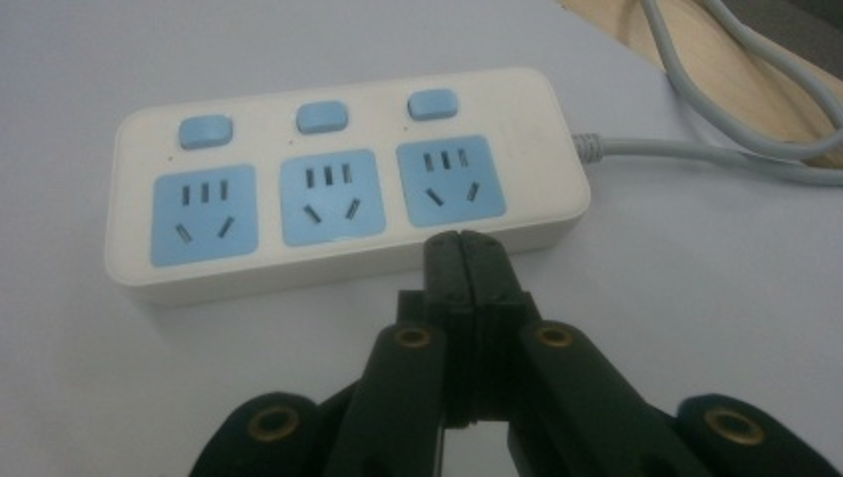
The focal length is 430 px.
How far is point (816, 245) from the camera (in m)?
0.189
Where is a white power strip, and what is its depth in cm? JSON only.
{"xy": [291, 189], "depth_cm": 15.0}
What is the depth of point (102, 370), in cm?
15.2
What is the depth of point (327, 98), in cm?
16.6
